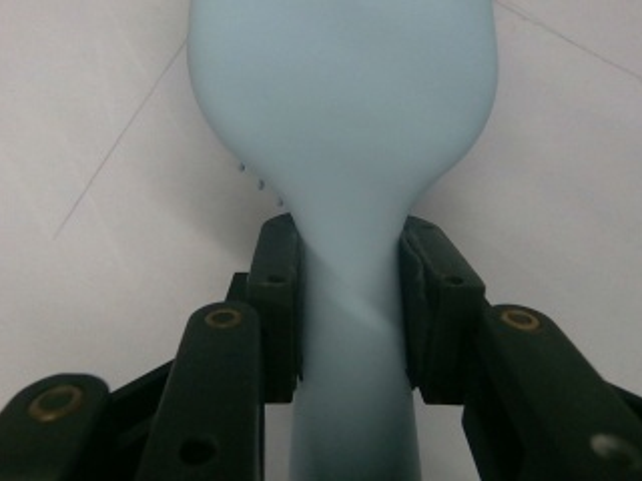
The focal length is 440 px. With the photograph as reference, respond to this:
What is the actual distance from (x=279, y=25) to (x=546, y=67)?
0.104 m

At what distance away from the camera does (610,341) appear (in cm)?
13.4

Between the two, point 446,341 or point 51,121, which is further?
point 51,121

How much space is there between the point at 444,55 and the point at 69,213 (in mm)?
113

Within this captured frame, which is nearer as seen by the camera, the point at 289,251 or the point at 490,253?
the point at 289,251

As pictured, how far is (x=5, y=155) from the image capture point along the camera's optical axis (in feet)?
0.425

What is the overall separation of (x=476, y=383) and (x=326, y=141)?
0.051 metres

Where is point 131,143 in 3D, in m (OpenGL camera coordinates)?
(-0.058, 0.030, -0.132)

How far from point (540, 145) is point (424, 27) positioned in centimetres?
7.9

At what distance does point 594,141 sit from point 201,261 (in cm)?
12.9

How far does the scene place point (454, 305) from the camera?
73 mm

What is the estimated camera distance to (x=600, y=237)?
0.137m

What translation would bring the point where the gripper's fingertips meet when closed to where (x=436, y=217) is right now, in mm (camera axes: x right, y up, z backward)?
(29, 14, -22)

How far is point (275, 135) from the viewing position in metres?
0.082

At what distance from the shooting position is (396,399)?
0.082 metres

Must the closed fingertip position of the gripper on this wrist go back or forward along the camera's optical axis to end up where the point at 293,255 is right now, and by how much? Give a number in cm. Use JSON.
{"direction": "back", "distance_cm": 2.9}

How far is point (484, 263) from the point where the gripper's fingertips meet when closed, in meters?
0.049

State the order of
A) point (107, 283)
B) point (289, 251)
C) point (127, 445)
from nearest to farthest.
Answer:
point (127, 445)
point (289, 251)
point (107, 283)

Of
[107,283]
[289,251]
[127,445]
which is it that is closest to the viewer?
[127,445]

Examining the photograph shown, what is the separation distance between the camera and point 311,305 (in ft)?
0.288

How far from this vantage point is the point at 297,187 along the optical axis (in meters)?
0.089

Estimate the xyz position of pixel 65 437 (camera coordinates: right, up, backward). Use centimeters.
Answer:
(-3.1, -2.4, -5.1)

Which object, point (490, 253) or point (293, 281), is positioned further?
point (490, 253)

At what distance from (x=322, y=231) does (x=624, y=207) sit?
10.7 cm

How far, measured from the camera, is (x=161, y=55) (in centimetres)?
13.5

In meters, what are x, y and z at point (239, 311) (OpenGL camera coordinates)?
(-0.014, -0.012, -0.073)

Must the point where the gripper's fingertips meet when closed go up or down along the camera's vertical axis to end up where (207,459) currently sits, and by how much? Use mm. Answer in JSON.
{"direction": "down", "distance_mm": 18}
